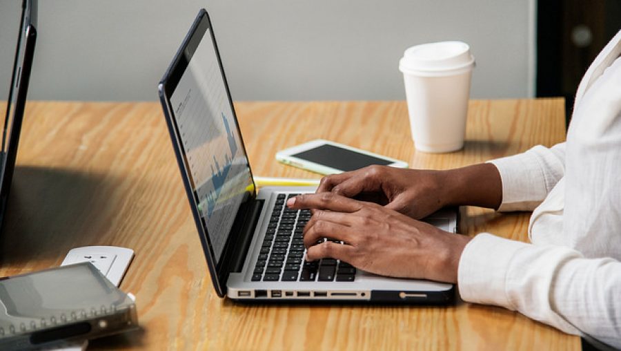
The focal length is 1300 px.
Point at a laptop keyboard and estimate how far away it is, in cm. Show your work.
Location: (293, 251)
Edge pixels: (268, 226), (352, 280)
Size in pixels = sqrt((352 - 268)^2 + (280 - 226)^2) = 100 px
Real size: about 9.0 cm
Depth = focal length * real size / size in pixels = 1300 * 9.0 / 100 = 117.0 cm
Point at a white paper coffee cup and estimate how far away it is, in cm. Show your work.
Location: (437, 94)
Edge pixels: (437, 43), (437, 152)
Size in pixels = 152 - 43 = 109 px
Real size: about 12.1 cm
Depth = focal length * real size / size in pixels = 1300 * 12.1 / 109 = 144.3 cm
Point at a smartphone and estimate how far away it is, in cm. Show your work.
Location: (332, 158)
Edge pixels: (276, 154), (407, 164)
Size in pixels = sqrt((407 - 276)^2 + (164 - 154)^2) = 131 px
Real size: about 14.6 cm
Depth = focal length * real size / size in pixels = 1300 * 14.6 / 131 = 144.9 cm
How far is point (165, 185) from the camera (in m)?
1.39
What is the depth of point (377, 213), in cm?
117.1
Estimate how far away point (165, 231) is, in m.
1.28
